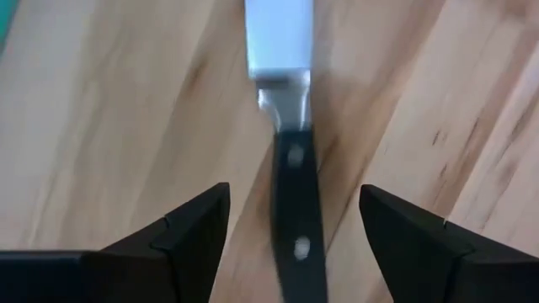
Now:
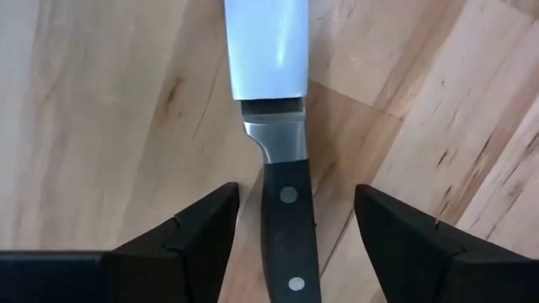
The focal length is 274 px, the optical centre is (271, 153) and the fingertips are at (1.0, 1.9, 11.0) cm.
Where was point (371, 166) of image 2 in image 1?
[370, 144]
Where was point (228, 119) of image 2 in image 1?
[242, 104]
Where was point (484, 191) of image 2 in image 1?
[478, 172]
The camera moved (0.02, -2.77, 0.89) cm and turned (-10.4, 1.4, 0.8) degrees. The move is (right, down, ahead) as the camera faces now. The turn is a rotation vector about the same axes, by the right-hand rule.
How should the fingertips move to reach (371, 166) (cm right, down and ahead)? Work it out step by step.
Same point in image 1: (370, 144)
Lens distortion: small
Without the rotation = (370, 144) rotated by (10.4, -1.4, -0.8) degrees = (364, 92)
Shift in y = 92 - 166 = -74 px
Pixels from centre = 92 - 153 = -61 px
Depth = (focal length · move down - pixels from centre · move ahead) / shift = (274 · (-2.77) - (-61) · 0.89) / (-74) = (-758.98 - (-54.29)) / (-74) = -704.69 / (-74) = 9.5 cm
Right of the camera = (x - centre x) · depth / focal length = (371 - 271) · 9.5 / 274 = 3.5 cm
Down from the camera = (y - centre y) · depth / focal length = (166 - 153) · 9.5 / 274 = 0.5 cm
From the fingertips = (right, down, depth) - fingertips = (3.5, 0.5, 9.5) - (1.0, 1.9, 11.0) = (2.5, -1.4, -1.5) cm
Would closing now pinch that exact spot? no
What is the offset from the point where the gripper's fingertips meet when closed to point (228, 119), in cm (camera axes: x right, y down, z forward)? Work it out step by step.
Same point in image 1: (242, 104)
Lens distortion: small
Without the rotation = (242, 104) rotated by (10.4, -1.4, -0.8) degrees = (232, 51)
Shift in y = 51 - 119 = -68 px
Pixels from centre = 51 - 153 = -102 px
Depth = (focal length · move down - pixels from centre · move ahead) / shift = (274 · (-2.77) - (-102) · 0.89) / (-68) = (-758.98 - (-90.78)) / (-68) = -668.2 / (-68) = 9.8 cm
Right of the camera = (x - centre x) · depth / focal length = (228 - 271) · 9.8 / 274 = -1.5 cm
Down from the camera = (y - centre y) · depth / focal length = (119 - 153) · 9.8 / 274 = -1.2 cm
From the fingertips = (right, down, depth) - fingertips = (-1.5, -1.2, 9.8) - (1.0, 1.9, 11.0) = (-2.5, -3.1, -1.2) cm
Would closing now pinch that exact spot? no
